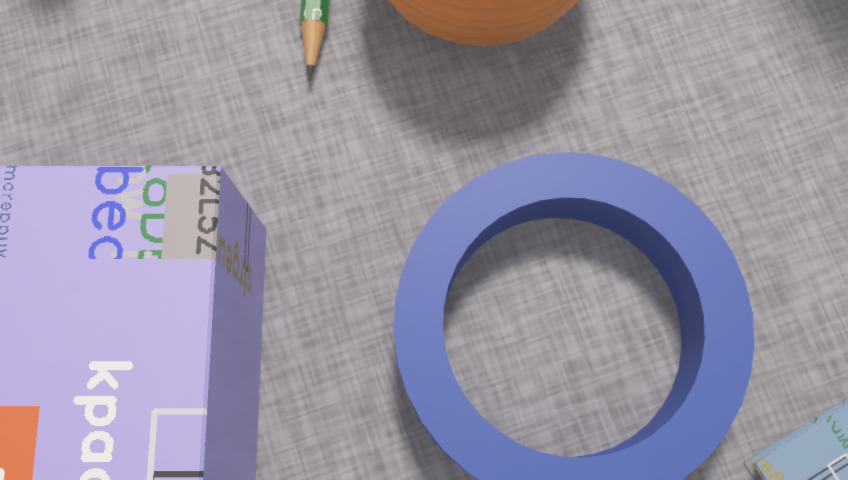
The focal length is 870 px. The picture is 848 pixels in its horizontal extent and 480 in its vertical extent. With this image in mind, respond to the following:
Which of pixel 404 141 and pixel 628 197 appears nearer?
pixel 628 197

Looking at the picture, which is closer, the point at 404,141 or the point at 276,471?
the point at 276,471

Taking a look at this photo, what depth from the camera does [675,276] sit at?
0.269 meters

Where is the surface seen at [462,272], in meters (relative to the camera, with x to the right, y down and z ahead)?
(0.012, 0.010, 0.280)

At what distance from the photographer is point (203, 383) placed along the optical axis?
0.207m

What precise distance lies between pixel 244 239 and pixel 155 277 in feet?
0.131

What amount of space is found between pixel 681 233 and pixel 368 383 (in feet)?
0.347

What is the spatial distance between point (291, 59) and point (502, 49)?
7.3 cm

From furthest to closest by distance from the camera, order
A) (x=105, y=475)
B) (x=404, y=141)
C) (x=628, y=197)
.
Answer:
1. (x=404, y=141)
2. (x=628, y=197)
3. (x=105, y=475)

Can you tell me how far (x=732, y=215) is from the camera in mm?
285

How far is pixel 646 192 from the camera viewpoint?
262mm

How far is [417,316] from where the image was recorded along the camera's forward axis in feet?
0.829

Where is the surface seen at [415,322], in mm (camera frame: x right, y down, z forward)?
(-2, 24, 252)

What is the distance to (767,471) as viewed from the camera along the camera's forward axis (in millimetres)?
256

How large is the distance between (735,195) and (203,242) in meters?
0.173

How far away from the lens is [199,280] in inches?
8.36

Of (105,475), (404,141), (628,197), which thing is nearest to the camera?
(105,475)

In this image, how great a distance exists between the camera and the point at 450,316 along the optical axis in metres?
0.277

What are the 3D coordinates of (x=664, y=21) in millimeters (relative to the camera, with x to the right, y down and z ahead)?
(83, -76, 301)

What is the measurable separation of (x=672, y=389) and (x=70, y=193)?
18.3 centimetres

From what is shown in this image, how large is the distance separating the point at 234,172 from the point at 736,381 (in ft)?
0.556

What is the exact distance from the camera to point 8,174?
8.62 inches
